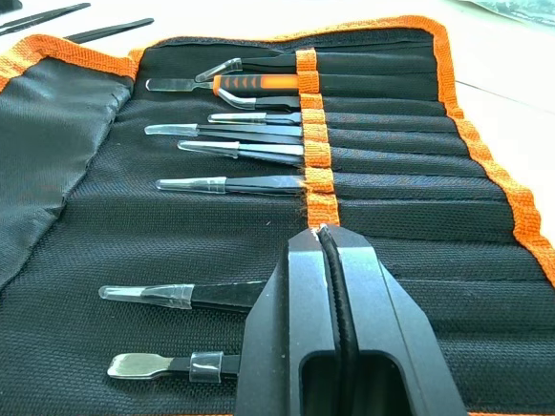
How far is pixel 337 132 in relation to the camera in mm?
164

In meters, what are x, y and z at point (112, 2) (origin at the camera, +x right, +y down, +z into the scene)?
(-0.137, -0.170, 0.310)

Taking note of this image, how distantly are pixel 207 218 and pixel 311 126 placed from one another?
6.6 centimetres

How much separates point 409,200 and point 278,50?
0.121 metres

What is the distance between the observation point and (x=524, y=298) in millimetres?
106

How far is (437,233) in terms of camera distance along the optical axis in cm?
12.4

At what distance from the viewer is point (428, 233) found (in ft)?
0.407

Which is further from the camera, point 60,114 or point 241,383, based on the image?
point 60,114

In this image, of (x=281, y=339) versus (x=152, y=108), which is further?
(x=152, y=108)

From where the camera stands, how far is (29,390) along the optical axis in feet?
0.285

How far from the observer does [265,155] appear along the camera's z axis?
15.1 cm

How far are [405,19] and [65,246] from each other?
199 millimetres

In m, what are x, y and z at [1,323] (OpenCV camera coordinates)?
(-0.073, 0.031, 0.099)

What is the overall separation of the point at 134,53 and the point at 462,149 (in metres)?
0.173

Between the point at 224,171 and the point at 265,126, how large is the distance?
0.033 meters

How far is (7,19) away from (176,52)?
172 millimetres

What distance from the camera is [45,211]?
0.410 ft

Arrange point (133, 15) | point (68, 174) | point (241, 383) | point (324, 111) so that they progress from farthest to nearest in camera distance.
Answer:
point (133, 15) → point (324, 111) → point (68, 174) → point (241, 383)

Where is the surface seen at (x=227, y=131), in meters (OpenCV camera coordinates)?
(-0.022, -0.034, 0.165)

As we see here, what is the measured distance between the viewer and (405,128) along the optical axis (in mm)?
171

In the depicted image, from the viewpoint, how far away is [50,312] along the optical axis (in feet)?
0.335

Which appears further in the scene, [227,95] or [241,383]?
[227,95]

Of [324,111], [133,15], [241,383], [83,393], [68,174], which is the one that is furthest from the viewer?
[133,15]
